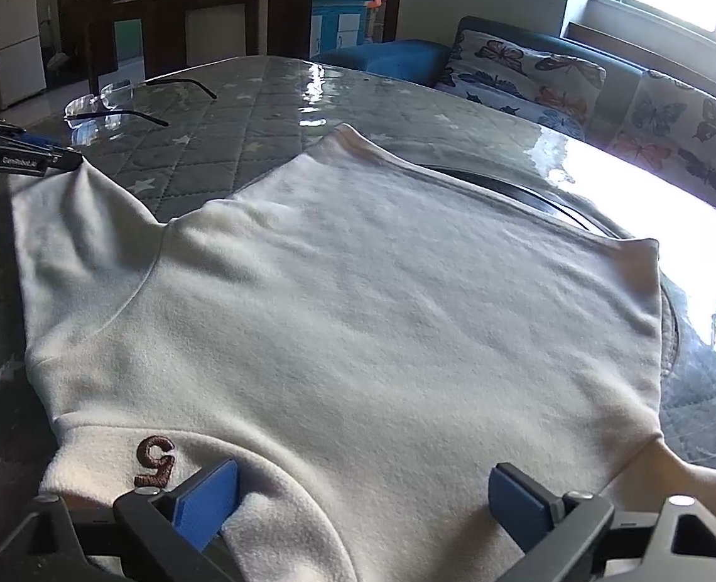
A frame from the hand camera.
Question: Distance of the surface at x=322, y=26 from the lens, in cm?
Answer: 303.1 cm.

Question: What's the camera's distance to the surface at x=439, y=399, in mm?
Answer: 188 mm.

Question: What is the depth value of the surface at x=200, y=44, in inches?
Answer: 106.4 in.

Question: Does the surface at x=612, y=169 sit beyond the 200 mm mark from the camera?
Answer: Yes.

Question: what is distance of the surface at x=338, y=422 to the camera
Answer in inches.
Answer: 6.9 in.

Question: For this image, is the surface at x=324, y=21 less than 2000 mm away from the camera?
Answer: No.

